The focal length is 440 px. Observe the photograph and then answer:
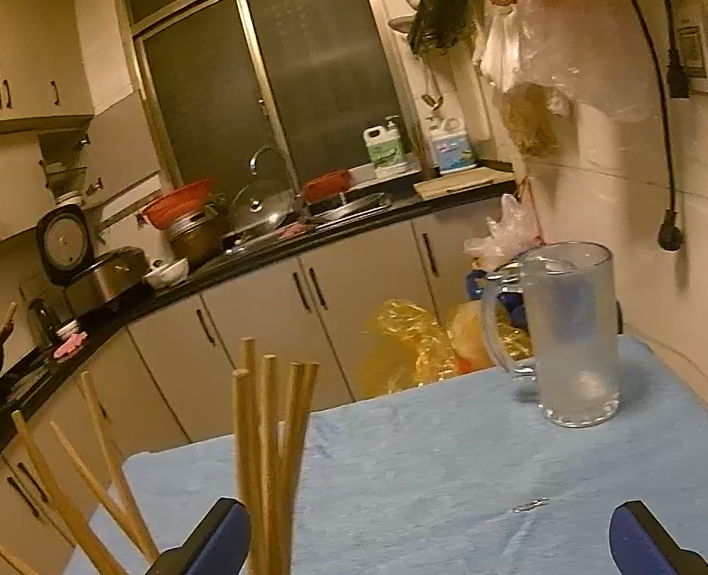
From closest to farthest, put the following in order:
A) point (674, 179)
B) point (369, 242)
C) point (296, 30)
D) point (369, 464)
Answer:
point (369, 464), point (674, 179), point (369, 242), point (296, 30)

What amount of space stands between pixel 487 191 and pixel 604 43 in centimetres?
84.7

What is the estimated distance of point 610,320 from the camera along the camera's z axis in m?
0.31

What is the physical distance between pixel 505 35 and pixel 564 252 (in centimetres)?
61.2

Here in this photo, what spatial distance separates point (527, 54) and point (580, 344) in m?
0.39

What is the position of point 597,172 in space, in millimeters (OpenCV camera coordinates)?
(416, -226, 675)

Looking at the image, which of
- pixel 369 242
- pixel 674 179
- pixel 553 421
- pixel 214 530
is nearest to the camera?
pixel 214 530

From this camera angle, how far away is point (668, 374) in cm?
34.8

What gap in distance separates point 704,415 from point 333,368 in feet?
4.17

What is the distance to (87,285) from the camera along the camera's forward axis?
1405mm

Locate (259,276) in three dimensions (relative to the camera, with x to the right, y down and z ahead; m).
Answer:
(-0.303, -0.043, 1.390)

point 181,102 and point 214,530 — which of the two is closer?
point 214,530

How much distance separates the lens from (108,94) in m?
1.70

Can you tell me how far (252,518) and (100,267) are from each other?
5.103 feet

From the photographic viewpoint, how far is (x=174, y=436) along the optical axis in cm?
153.2

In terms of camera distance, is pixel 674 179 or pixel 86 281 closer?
pixel 674 179

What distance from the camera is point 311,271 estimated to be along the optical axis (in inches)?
54.17

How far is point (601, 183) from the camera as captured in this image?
67.0 cm

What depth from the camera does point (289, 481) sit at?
14.1 centimetres

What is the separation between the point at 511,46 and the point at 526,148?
0.24 metres

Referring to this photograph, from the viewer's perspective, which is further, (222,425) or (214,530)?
(222,425)

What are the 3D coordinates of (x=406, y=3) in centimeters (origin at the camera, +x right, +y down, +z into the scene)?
(15.1, -121.8, 155.5)

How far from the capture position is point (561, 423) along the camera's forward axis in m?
0.34
